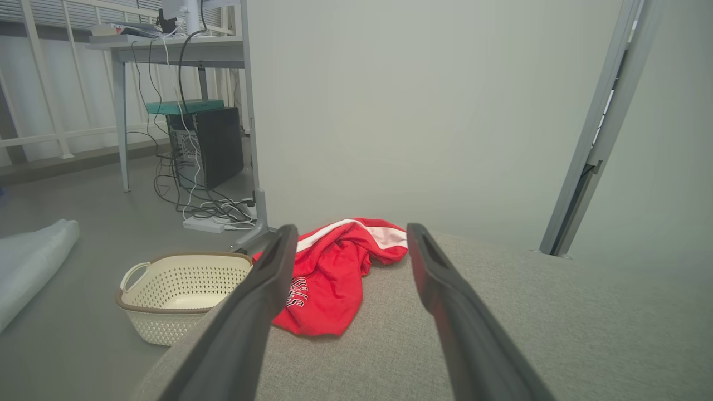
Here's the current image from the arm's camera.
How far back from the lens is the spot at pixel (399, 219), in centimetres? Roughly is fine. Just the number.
90
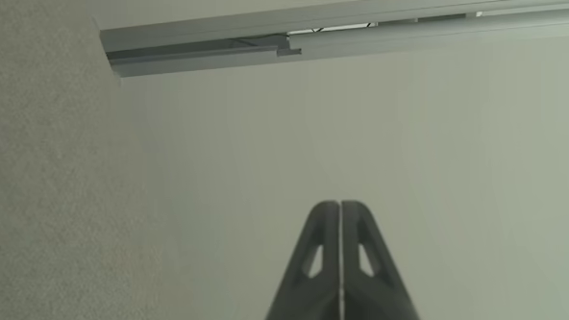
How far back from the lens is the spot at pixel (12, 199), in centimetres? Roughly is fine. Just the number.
22
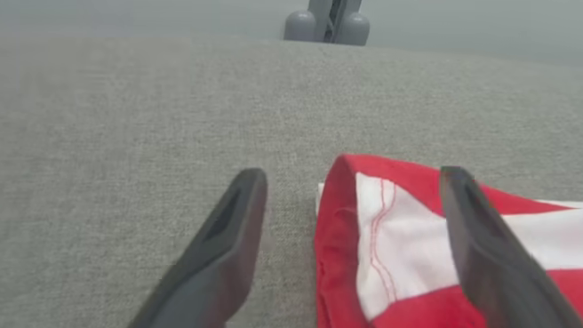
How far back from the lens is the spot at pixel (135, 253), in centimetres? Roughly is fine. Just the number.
16
